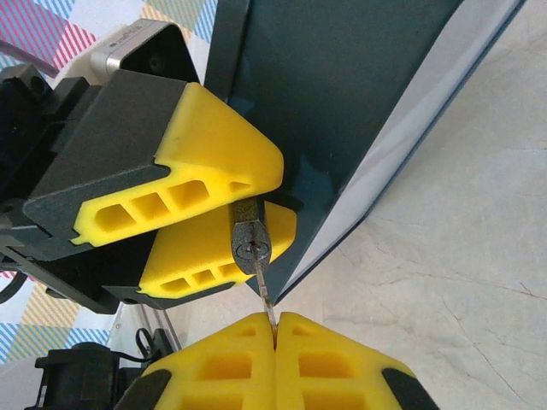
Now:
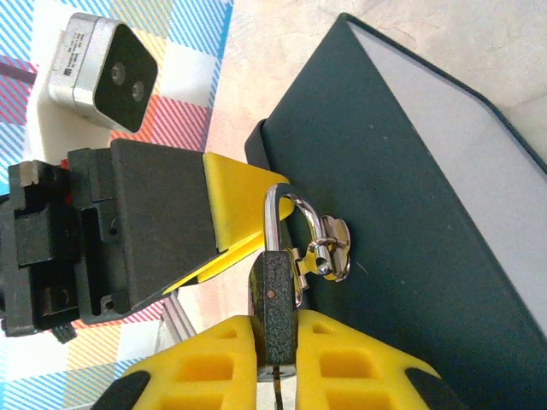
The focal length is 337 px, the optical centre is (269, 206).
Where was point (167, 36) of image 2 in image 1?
[193, 30]
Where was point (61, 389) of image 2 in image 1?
[9, 342]
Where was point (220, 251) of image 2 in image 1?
moved
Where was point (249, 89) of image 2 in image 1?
hidden
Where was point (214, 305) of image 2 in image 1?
hidden
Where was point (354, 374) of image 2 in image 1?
on the gripper
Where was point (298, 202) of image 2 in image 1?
moved
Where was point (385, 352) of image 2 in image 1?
on the gripper
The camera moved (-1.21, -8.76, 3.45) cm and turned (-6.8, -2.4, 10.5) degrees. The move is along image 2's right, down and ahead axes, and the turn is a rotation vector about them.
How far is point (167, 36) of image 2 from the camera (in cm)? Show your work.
Same point in image 1: (193, 30)
Lens distortion: small
Corrected for the turn = (193, 30) rotated by (6.8, 2.4, -10.5) degrees = (167, -5)
Parallax in y = -5 − 36 = -41 px
Pixels from centre = -5 − 206 = -211 px
Depth = (focal length × move down − pixels from centre × move ahead) / parallax = (337 × (-8.76) − (-211) × 3.45) / (-41) = (-2952.12 − (-727.95)) / (-41) = -2224.17 / (-41) = 54.2 cm
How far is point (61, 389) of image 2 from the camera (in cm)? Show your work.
Same point in image 1: (9, 342)
Lens distortion: small
Corrected for the turn = (9, 342) rotated by (6.8, 2.4, -10.5) degrees = (65, 334)
Parallax in y = 334 − 389 = -55 px
Pixels from centre = 334 − 206 = 128 px
Depth = (focal length × move down − pixels from centre × move ahead) / parallax = (337 × (-8.76) − 128 × 3.45) / (-55) = (-2952.12 − 441.6) / (-55) = -3393.72 / (-55) = 61.7 cm
